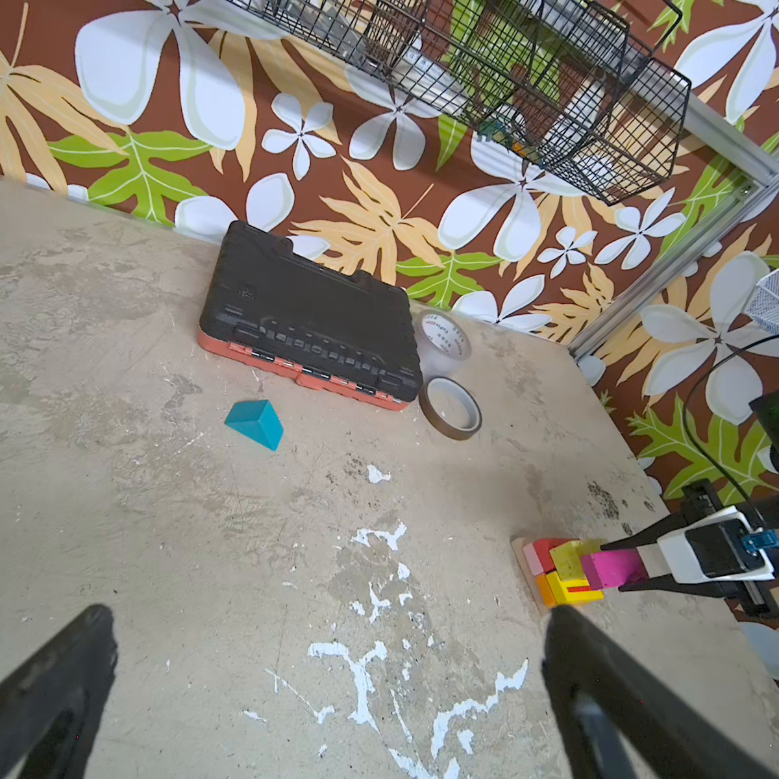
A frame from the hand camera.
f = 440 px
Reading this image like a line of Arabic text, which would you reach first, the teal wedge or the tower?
the tower
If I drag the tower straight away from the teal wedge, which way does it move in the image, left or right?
right
